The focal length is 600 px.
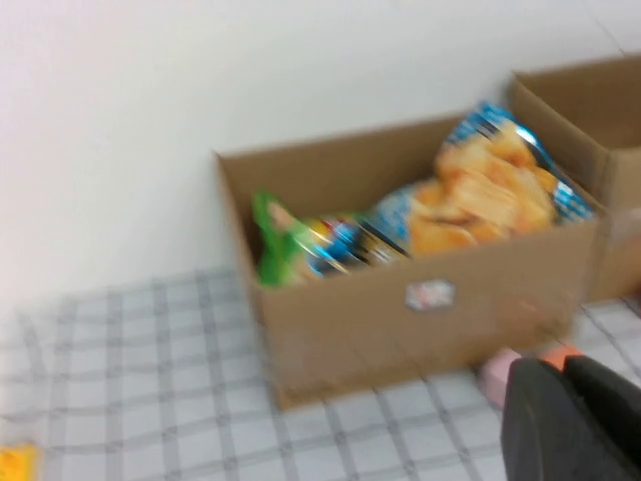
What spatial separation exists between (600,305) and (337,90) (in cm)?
35.2

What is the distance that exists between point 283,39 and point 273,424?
357 millimetres

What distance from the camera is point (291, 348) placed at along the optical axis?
0.496 metres

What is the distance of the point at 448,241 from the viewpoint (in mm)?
535

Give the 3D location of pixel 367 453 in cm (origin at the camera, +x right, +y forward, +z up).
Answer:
(4.3, 51.7, -17.4)

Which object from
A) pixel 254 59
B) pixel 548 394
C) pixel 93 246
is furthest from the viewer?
pixel 93 246

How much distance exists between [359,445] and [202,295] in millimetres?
259

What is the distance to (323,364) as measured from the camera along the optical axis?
52.1cm

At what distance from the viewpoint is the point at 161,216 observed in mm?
657

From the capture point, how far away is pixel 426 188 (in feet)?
1.858

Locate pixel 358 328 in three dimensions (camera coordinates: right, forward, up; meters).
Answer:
(0.034, 0.503, -0.066)

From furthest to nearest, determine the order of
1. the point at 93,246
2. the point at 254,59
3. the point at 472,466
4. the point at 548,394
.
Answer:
the point at 93,246, the point at 254,59, the point at 472,466, the point at 548,394

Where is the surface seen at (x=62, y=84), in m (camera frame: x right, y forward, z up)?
(-0.229, 0.549, 0.148)

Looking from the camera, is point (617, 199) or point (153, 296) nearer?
point (617, 199)

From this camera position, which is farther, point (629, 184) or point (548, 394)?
point (629, 184)

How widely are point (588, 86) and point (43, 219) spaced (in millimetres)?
597

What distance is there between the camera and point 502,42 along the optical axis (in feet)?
2.086

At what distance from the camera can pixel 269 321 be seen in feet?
1.538

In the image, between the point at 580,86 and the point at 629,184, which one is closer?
the point at 629,184

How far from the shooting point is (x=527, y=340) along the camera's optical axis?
586 millimetres

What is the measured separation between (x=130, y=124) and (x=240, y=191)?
12.8 cm

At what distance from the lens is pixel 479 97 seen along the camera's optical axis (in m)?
0.668

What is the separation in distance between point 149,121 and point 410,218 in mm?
268
